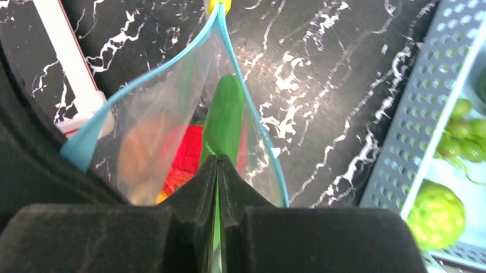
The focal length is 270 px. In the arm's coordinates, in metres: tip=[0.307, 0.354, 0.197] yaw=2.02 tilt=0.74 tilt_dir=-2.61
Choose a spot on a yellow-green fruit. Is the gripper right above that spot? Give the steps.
Yellow-green fruit: pixel (436, 213)
Spot straight below the gripper: (227, 121)
Error right in the picture ~ 0.202 m
Error up in the picture ~ -0.079 m
Picture right, in the arm's axes = (cos(yaw), sin(yaw)) = (cos(2.02), sin(2.02)) = (-0.434, 0.901)
Picture up, in the arm's axes = (-sin(yaw), cos(yaw)) = (-0.901, -0.434)
Move = error right * picture right + error up * picture up = 0.202 * (-0.434, 0.901) + (-0.079) * (-0.901, -0.434) = (-0.016, 0.216) m
Target = tip + move = (0.307, 0.354) + (-0.016, 0.216) = (0.291, 0.570) m
Distance to move = sqrt((-0.016)**2 + 0.216**2) = 0.217 m
Lined up (within 0.02 m)? 0.217 >= 0.02, so no
